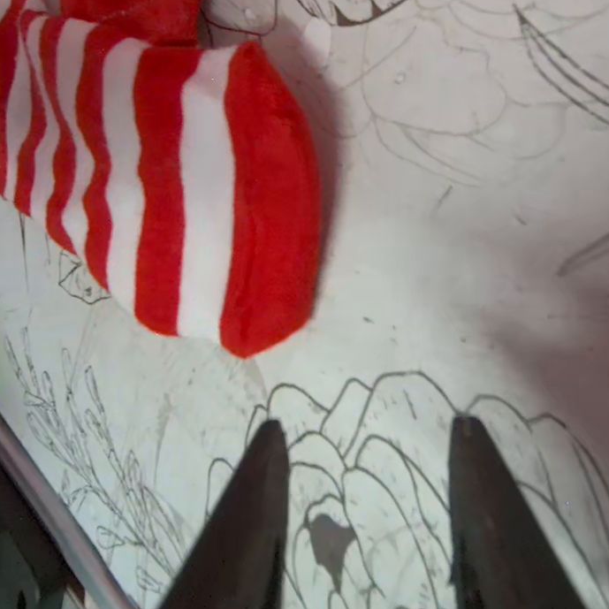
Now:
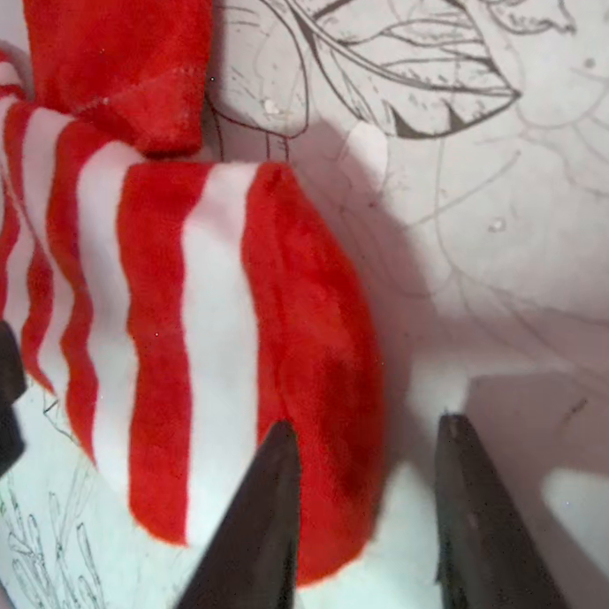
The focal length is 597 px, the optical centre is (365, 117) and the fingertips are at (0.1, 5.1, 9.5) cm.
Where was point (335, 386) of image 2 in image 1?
[288, 194]
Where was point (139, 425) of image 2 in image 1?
[144, 247]
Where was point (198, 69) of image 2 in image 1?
out of view
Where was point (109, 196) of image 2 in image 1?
[127, 72]
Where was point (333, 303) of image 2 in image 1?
[288, 129]
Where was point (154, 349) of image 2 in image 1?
[157, 186]
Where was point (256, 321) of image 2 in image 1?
[234, 155]
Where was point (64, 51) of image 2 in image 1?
out of view
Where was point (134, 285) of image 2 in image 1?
[144, 137]
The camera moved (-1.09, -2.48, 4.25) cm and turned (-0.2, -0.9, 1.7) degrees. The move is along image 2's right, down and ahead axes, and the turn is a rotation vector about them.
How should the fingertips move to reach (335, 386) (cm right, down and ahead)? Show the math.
In image 1: (288, 194)
Lens distortion: small
Corrected for the turn = (288, 194) rotated by (0.2, 0.9, -1.7) degrees = (300, 194)
Parallax in y = 194 - 386 = -192 px
Pixels from centre = 194 - 117 = 77 px
Depth = (focal length · move down - pixels from centre · move ahead) / parallax = (597 · (-2.48) - 77 · 4.25) / (-192) = (-1480.56 - 327.25) / (-192) = -1807.81 / (-192) = 9.4 cm
Right of the camera ≈ -0.5 cm
Down from the camera ≈ 4.0 cm
From the fingertips = (right, down, depth) - fingertips = (-0.5, 4.0, 9.4) - (0.1, 5.1, 9.5) = (-0.6, -1.1, -0.1) cm
Between the fingers? maybe
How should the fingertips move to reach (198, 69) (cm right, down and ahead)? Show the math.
In image 1: out of view, so can't triangulate
Depth ≈ 12.8 cm
Right of the camera = (x - centre x) · depth / focal length = (198 - 365) · 12.8 / 597 = -3.6 cm
Down from the camera = (y - centre y) · depth / focal length = (69 - 117) · 12.8 / 597 = -1.0 cm
From the fingertips = (right, down, depth) - fingertips = (-3.6, -1.0, 12.8) - (0.1, 5.1, 9.5) = (-3.7, -6.1, 3.3) cm
Between the fingers? no
